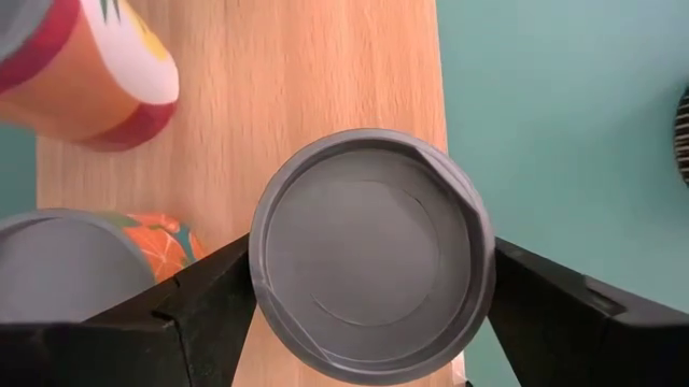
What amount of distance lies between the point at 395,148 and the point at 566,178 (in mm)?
195

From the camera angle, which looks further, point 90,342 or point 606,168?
point 606,168

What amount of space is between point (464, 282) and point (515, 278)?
14 mm

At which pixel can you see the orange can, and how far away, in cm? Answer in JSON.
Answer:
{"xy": [65, 263], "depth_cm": 11.3}

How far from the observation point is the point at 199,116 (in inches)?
6.67

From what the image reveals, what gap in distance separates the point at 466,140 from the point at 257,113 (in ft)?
0.45

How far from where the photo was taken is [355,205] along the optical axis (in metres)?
0.10

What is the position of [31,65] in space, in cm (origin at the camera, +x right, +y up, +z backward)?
(-8.0, 3.3, -8.9)

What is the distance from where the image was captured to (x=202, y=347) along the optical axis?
0.220ft

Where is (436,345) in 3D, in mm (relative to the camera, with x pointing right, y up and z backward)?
(24, -39, -89)

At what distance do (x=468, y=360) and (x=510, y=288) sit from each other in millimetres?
163

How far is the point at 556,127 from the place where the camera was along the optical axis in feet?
0.78

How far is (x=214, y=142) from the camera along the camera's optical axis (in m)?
0.17

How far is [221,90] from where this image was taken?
17.1 centimetres

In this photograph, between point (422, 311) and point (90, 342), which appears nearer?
point (90, 342)

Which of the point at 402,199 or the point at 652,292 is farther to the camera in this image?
the point at 652,292

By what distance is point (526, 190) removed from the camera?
0.761ft

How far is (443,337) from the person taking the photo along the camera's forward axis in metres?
0.09
